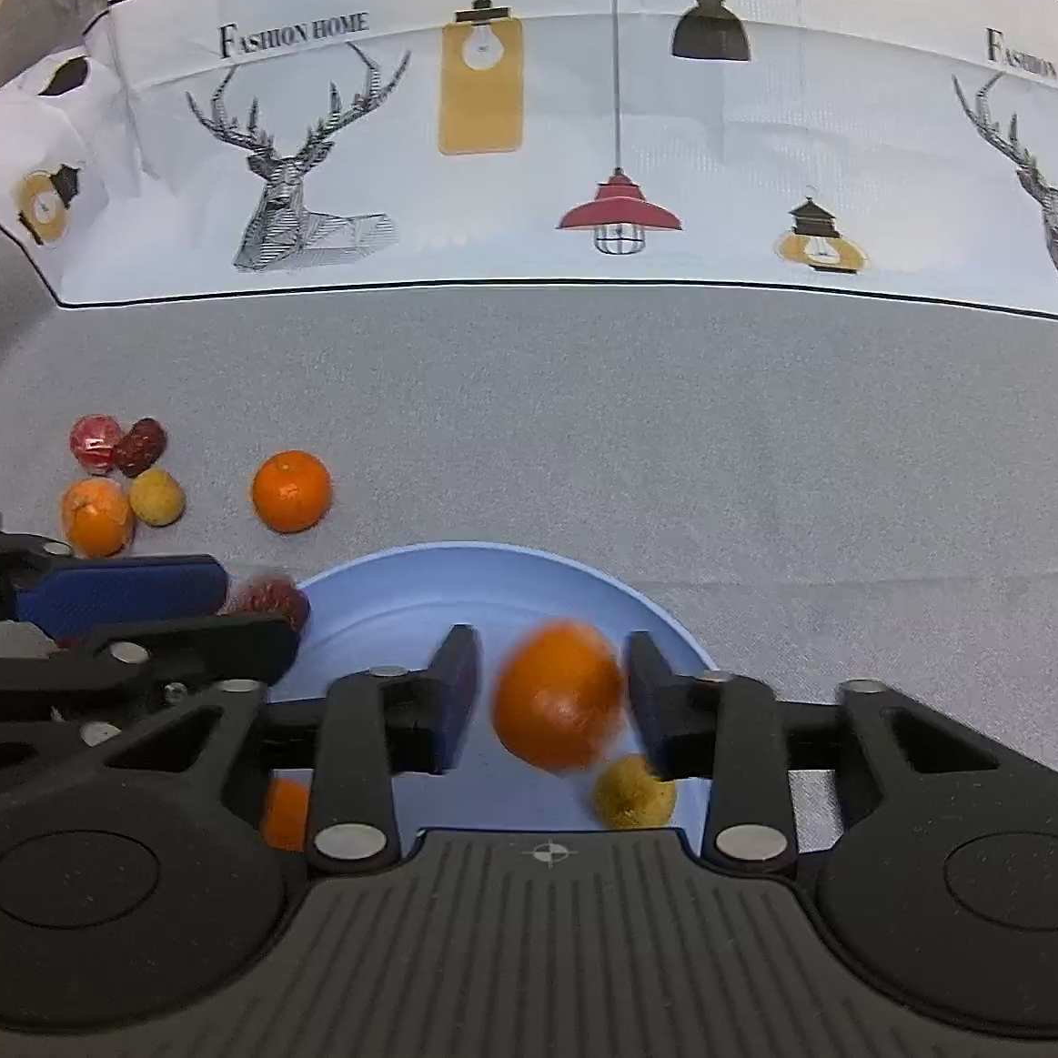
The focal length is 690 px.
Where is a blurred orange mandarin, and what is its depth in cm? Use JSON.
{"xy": [559, 706], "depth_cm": 13.3}
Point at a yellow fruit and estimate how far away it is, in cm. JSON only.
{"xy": [634, 792], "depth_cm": 19.1}
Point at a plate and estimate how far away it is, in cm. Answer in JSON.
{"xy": [396, 604], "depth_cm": 25.0}
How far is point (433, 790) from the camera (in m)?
0.213
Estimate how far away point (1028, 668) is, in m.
0.226
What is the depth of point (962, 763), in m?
0.069
